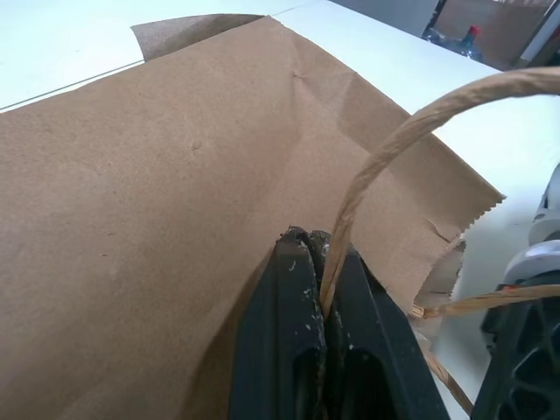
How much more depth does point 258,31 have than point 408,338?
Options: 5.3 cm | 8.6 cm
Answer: 8.6 cm
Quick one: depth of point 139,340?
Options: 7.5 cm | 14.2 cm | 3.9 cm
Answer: 7.5 cm
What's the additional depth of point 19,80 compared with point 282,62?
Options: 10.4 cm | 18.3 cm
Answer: 10.4 cm
